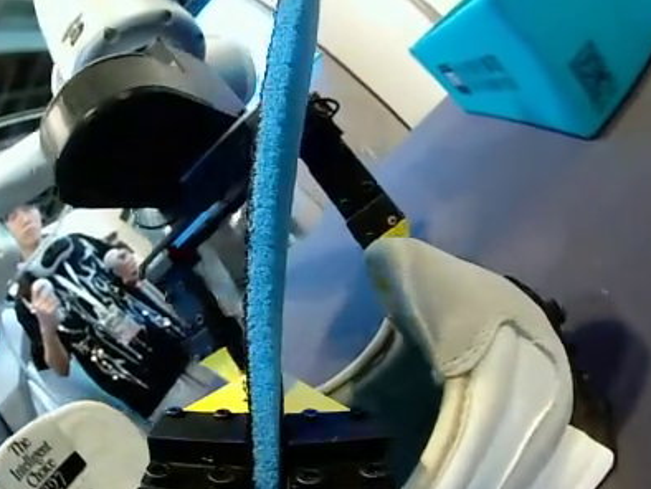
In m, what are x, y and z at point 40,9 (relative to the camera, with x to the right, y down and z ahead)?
(-0.204, -0.184, 0.149)

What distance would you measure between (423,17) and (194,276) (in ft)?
6.978

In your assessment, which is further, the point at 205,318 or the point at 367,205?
the point at 205,318

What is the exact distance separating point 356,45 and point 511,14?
170.1 cm

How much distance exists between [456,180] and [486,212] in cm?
11.0

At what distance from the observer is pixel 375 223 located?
5.41 inches

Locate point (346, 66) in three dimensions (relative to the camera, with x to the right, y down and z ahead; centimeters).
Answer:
(13.7, -92.4, 165.8)

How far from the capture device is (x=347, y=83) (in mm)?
1695

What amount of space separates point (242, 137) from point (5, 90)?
5341 mm

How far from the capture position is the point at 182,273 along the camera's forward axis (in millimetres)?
176

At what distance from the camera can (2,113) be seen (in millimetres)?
3057

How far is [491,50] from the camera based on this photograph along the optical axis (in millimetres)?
262

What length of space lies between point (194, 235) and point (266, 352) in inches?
4.86

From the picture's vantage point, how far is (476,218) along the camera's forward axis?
30.4 centimetres

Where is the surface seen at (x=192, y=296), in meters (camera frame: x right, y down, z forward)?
(-0.070, 0.028, 0.173)

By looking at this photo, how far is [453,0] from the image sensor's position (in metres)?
1.604

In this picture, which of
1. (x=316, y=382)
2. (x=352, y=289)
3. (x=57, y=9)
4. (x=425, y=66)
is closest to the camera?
(x=57, y=9)

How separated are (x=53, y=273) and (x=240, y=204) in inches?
45.26

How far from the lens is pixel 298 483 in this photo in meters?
0.062

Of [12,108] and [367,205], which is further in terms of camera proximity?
[12,108]

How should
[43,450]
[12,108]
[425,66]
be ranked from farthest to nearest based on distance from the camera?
1. [12,108]
2. [425,66]
3. [43,450]

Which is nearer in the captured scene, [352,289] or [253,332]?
[253,332]

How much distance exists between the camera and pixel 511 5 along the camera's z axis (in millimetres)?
184
